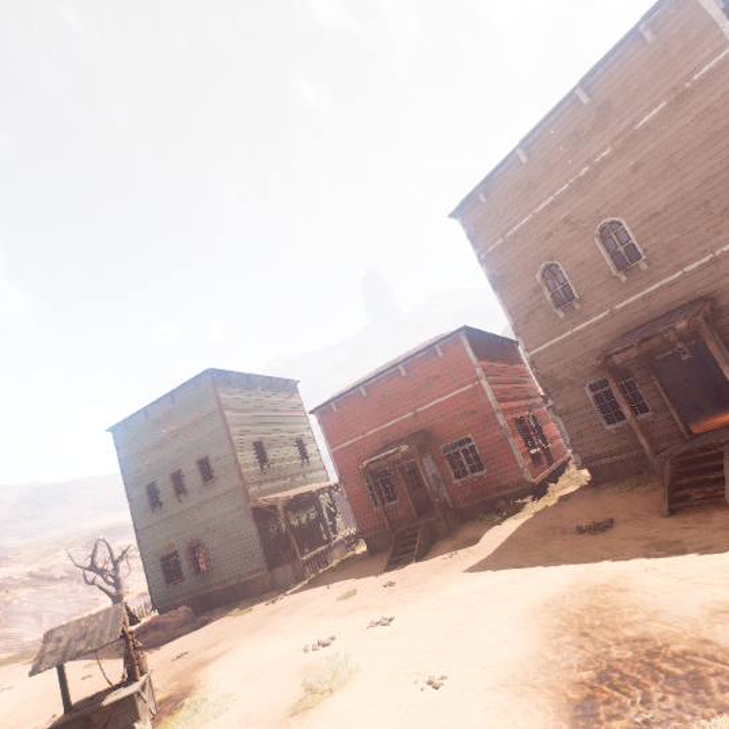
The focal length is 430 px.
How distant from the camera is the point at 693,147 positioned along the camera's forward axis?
11465 millimetres

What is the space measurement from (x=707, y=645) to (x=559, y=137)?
13.7 metres

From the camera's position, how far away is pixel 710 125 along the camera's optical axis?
36.7 ft

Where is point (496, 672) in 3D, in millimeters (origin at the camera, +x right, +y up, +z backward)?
(1665, -3942, -5396)

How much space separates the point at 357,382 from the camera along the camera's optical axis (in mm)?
20331

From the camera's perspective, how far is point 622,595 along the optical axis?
251 inches

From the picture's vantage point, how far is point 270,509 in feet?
63.5

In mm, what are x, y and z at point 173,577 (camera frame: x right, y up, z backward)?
(-10834, -12084, -23339)

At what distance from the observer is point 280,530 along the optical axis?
69.2ft

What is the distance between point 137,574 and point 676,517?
52.0 metres

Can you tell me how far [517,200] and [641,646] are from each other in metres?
13.5

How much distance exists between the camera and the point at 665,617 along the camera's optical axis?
537 centimetres

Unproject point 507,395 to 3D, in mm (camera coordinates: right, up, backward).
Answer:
(5724, -1343, -17857)

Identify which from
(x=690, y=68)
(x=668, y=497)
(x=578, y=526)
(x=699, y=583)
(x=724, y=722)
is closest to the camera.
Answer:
(x=724, y=722)

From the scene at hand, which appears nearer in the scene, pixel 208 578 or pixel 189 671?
pixel 189 671

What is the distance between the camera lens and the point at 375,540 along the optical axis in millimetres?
18817

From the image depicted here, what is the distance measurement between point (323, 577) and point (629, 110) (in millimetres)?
18667

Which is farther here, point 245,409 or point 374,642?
point 245,409

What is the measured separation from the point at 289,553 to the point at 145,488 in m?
9.10

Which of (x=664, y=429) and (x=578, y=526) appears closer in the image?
(x=578, y=526)

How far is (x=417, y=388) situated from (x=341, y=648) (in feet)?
36.1

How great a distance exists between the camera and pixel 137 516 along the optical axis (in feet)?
75.1

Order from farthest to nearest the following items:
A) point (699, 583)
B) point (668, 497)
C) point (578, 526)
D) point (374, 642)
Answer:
point (578, 526) → point (668, 497) → point (374, 642) → point (699, 583)
